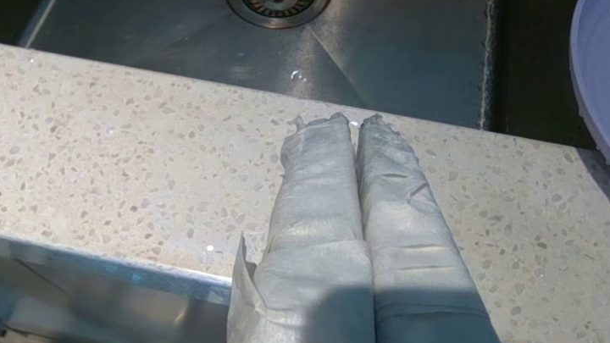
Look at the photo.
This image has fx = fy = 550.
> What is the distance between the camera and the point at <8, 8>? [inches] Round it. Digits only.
20
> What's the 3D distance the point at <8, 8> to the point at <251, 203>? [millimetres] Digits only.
416
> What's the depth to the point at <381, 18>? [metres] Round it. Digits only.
0.57
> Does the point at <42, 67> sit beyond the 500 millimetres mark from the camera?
No.
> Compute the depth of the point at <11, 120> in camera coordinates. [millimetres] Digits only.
260
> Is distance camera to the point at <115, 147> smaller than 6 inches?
No.
